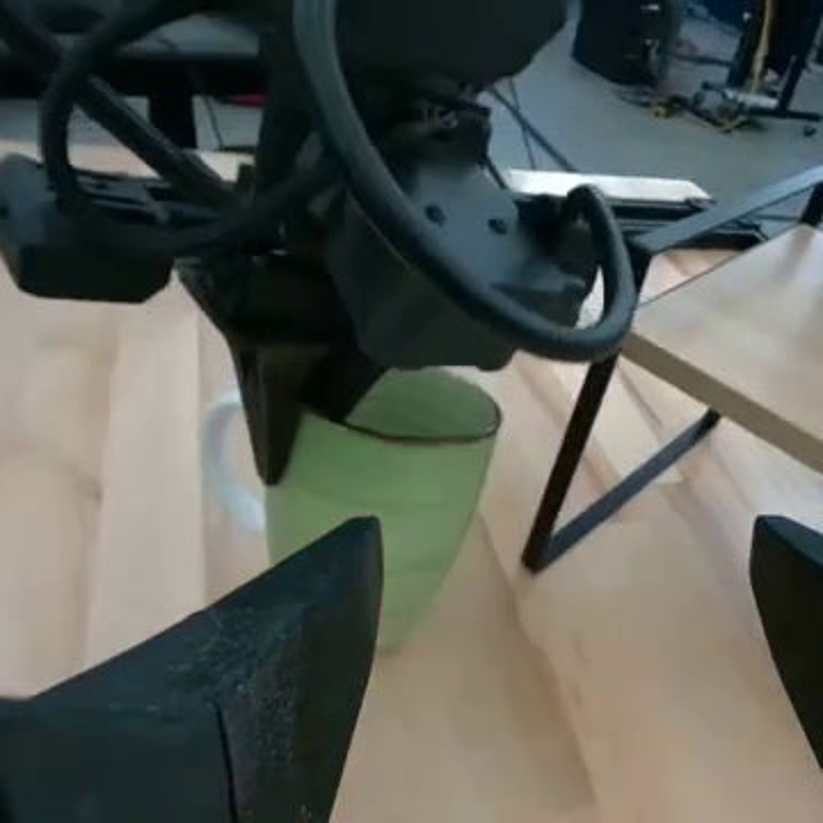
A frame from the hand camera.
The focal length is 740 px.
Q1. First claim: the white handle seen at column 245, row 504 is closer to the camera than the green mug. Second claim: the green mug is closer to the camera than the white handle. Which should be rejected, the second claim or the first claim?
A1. The first claim

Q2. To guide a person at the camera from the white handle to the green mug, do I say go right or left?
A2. Right

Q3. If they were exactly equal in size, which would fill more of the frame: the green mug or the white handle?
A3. The green mug

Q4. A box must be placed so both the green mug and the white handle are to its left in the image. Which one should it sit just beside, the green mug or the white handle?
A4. The green mug

